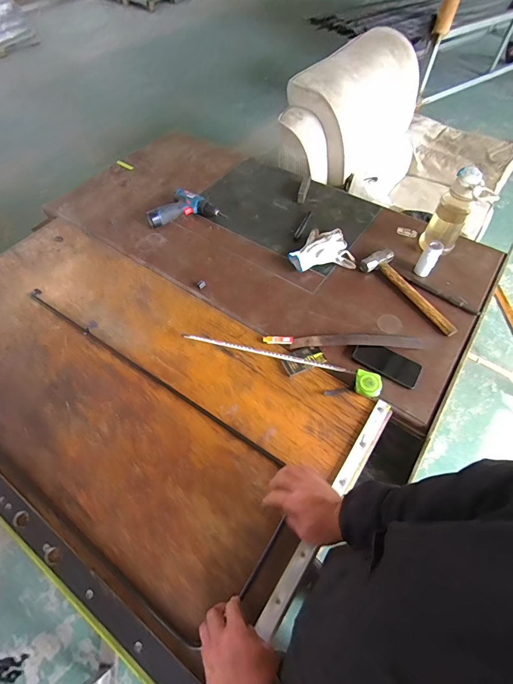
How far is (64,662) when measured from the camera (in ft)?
3.609

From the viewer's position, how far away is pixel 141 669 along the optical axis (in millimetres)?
536

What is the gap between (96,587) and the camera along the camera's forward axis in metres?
0.594

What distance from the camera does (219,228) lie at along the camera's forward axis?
113.3 cm

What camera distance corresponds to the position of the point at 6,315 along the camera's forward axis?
93.0cm

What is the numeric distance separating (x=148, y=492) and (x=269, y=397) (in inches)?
12.64

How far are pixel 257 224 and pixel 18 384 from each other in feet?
2.739

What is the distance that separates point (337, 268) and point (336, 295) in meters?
0.097

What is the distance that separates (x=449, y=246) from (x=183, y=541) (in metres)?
1.063

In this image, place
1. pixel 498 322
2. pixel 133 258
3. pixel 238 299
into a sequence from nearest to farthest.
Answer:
1. pixel 238 299
2. pixel 133 258
3. pixel 498 322

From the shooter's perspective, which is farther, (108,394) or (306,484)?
(108,394)

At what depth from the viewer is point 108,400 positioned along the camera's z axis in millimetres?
790

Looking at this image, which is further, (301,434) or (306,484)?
(301,434)

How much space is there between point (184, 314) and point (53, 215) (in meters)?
0.694

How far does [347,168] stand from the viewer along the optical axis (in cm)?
145.7

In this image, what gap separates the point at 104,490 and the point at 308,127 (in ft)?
4.764

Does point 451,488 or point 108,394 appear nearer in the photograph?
point 451,488

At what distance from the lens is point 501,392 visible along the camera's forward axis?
160.2cm

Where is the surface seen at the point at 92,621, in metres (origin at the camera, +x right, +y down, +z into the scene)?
(-0.272, 0.463, 0.566)

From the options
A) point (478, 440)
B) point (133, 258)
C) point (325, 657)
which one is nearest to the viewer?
point (325, 657)

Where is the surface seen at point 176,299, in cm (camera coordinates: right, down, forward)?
(-22.3, -12.0, 95.5)

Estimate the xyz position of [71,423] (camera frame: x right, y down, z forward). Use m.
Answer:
(-0.417, 0.184, 0.767)

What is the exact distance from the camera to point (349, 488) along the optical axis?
67.9 cm
